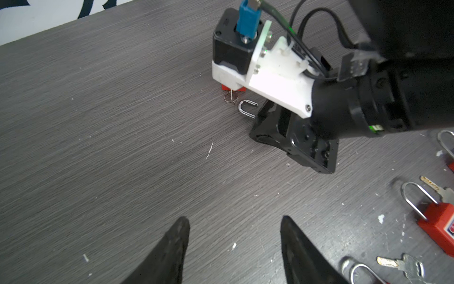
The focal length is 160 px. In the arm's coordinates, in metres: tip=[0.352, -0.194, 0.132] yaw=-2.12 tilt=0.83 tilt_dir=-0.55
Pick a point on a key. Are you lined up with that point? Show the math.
Key: pixel (409, 264)
Where the gripper would land if lowered vertically: (231, 213)
Error right in the picture ≈ 0.214 m
Error up in the picture ≈ -0.057 m
Picture right, in the arm's axes = (cos(yaw), sin(yaw)) = (cos(-2.12), sin(-2.12)) = (-0.522, -0.853)
Picture up, in the arm's axes = (-sin(yaw), cos(yaw)) = (0.853, -0.522)
Move = error right · picture right + error up · picture up = 0.214 · (-0.522, -0.853) + (-0.057) · (0.853, -0.522) = (-0.160, -0.153) m
Goal = tip + move = (0.352, -0.194) + (-0.160, -0.153) = (0.192, -0.347) m
Length of the move = √((-0.160)² + (-0.153)²) = 0.221 m
Lined up (within 0.02 m)? 0.221 ≥ 0.02, so no
